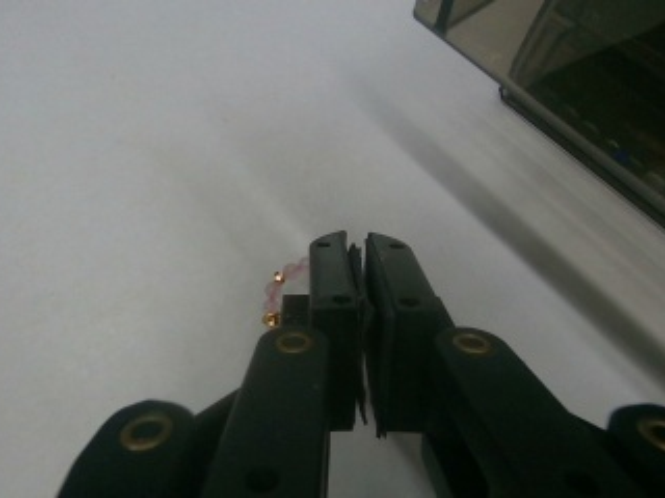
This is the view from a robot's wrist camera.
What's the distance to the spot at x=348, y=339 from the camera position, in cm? Around 7.9 centimeters.
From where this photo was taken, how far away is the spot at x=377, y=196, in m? Around 0.150 meters.
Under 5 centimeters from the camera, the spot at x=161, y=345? No.
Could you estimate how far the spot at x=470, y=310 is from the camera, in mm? Around 135 millimeters.
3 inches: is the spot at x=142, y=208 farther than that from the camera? Yes.
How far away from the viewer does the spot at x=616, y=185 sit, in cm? Around 15.9 centimeters.
